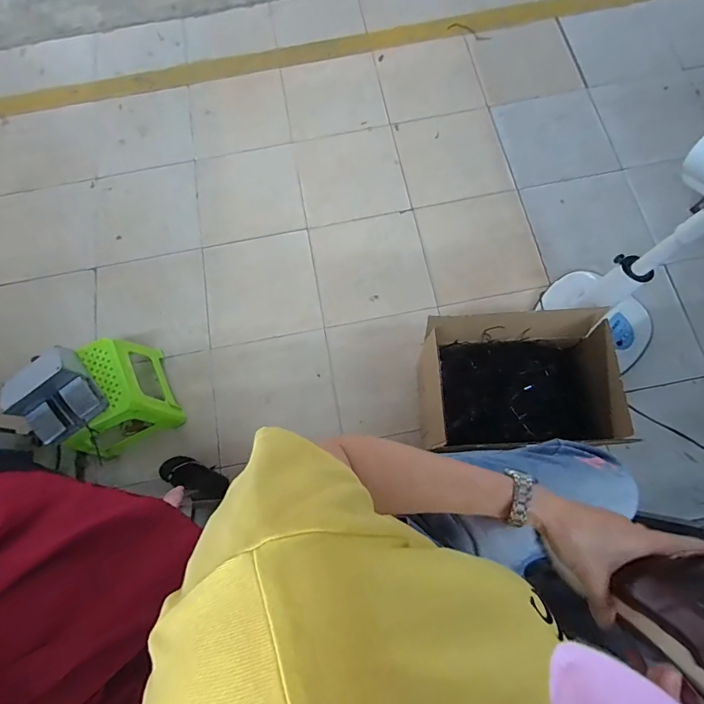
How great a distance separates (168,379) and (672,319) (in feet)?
5.404

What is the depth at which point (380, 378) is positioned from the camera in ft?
4.537

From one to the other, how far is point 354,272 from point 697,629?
1.295m

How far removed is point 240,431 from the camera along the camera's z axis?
1.369m

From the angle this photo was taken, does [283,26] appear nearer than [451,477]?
No

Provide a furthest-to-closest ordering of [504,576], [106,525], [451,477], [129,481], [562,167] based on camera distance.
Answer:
1. [562,167]
2. [129,481]
3. [106,525]
4. [451,477]
5. [504,576]

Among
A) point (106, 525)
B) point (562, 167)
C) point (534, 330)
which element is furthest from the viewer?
point (562, 167)

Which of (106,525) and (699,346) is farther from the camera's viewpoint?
(699,346)

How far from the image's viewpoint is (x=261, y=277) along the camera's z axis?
4.851 feet

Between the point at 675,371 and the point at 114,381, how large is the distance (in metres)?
1.696

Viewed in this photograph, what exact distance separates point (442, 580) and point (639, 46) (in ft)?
7.084

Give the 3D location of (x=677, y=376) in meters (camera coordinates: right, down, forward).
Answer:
(1.037, 0.078, 1.308)

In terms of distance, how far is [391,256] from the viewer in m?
1.475

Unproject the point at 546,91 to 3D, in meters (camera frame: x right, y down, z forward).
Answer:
(0.793, -1.060, 1.664)

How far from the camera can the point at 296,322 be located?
1.422m

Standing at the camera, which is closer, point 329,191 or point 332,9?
point 329,191

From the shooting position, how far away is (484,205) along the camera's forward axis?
1.515 m

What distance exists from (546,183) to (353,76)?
889 mm

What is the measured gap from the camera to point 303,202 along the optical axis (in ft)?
5.163

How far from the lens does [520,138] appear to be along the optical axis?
1579mm

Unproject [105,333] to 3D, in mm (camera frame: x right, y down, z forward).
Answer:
(-843, -65, 1423)

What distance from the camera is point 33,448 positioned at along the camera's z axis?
1124 mm

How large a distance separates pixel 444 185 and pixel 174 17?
1417 millimetres
